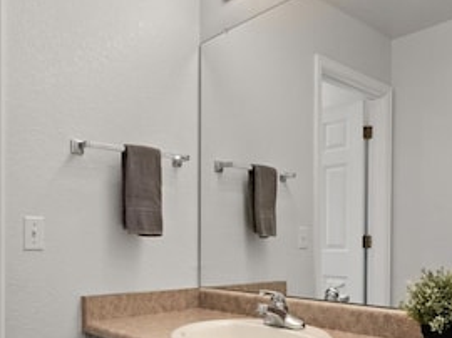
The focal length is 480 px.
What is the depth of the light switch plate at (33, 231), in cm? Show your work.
Edges: (33, 215), (33, 251)
Physical span ≈ 12.1 cm
Span in the image = 251 − 215 = 36 px
Distance = focal length × physical span ÷ span in the image = 480 × 12.1 ÷ 36 = 161.3 cm
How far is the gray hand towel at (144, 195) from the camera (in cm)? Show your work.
Edges: (142, 145), (142, 236)
Physical span ≈ 34.1 cm
Span in the image = 236 − 145 = 91 px
Distance = focal length × physical span ÷ span in the image = 480 × 34.1 ÷ 91 = 179.9 cm
